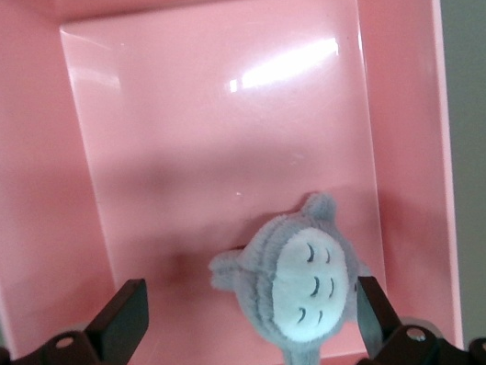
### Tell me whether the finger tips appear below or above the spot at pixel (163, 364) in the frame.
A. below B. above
B

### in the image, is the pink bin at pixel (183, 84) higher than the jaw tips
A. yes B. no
A

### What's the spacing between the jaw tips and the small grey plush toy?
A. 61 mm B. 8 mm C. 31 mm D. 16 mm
A

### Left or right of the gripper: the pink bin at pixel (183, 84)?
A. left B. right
A

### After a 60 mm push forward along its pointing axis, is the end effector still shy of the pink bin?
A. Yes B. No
A

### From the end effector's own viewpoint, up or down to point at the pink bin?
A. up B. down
A

